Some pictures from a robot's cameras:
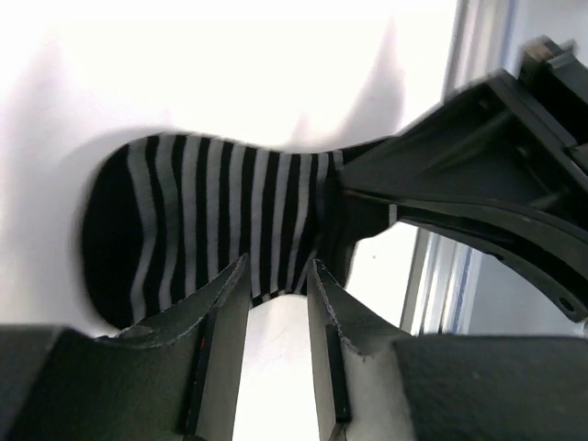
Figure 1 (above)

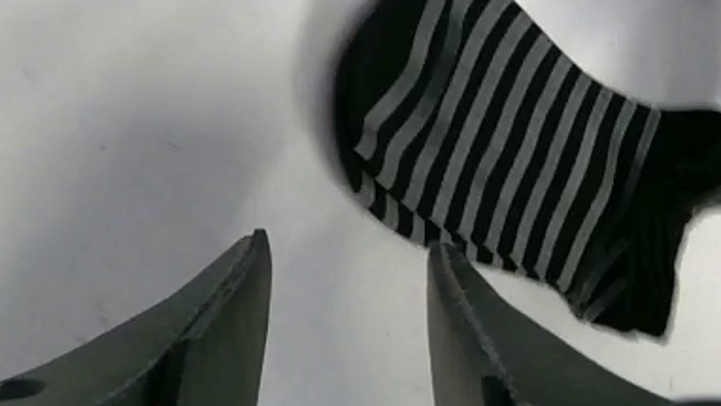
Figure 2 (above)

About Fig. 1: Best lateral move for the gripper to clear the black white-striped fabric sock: right.
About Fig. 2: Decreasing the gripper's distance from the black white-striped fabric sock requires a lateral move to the right.
